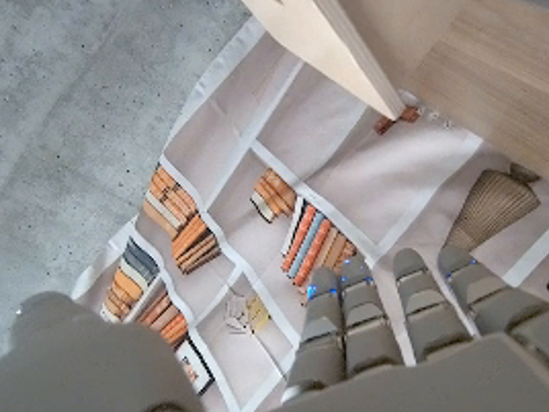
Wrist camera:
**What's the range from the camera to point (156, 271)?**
About 36.9 in.

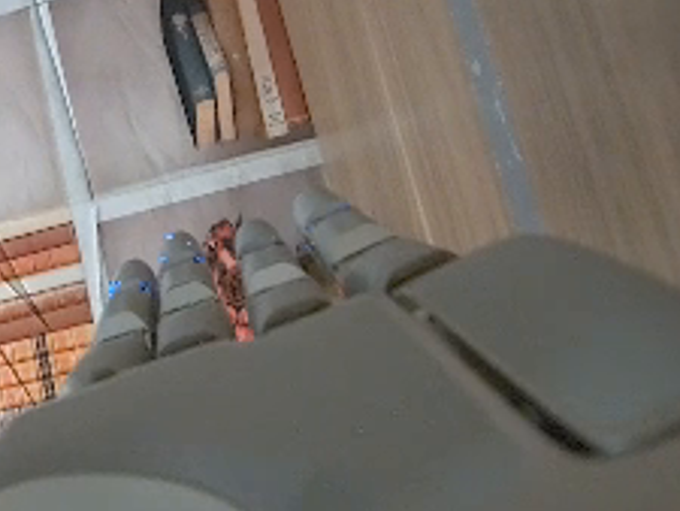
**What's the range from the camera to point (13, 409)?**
About 18.7 in.

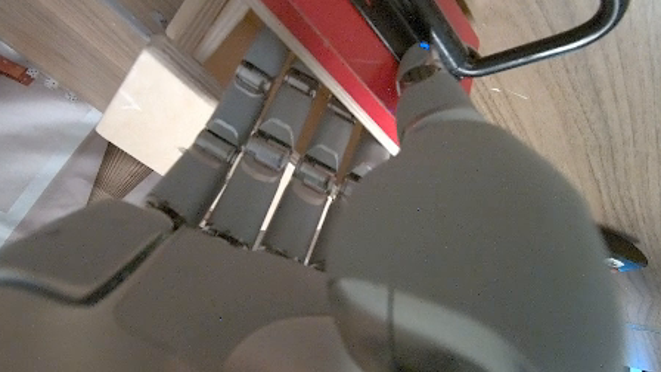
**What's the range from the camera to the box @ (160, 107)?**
About 6.4 in.

